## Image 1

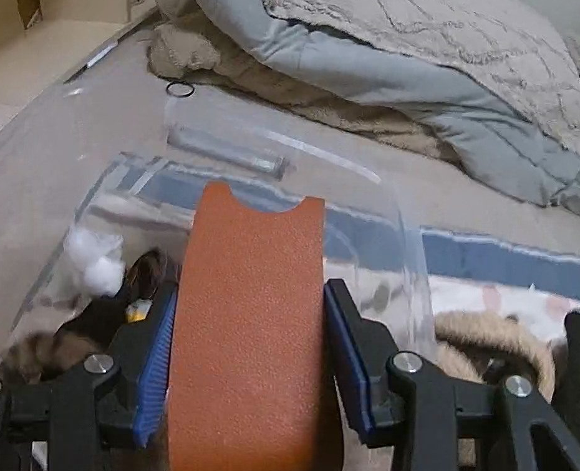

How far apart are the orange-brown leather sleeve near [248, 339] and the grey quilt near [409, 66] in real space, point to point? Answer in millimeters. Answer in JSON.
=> {"estimate_mm": 562}
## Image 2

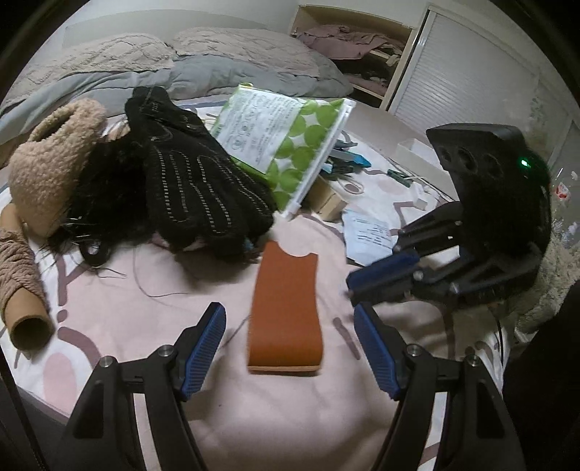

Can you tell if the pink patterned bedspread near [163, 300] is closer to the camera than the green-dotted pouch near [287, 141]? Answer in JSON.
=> {"estimate": true}
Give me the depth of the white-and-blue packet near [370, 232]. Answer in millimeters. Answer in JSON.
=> {"estimate_mm": 233}
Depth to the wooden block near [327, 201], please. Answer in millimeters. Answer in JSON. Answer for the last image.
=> {"estimate_mm": 247}
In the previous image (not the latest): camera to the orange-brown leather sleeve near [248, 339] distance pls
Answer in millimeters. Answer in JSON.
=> {"estimate_mm": 101}
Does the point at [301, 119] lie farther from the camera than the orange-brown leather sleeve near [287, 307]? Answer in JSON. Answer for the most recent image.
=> {"estimate": true}
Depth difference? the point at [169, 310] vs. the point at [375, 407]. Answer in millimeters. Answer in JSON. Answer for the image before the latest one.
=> {"estimate_mm": 30}
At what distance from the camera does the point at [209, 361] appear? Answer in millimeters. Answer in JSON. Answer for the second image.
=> {"estimate_mm": 83}
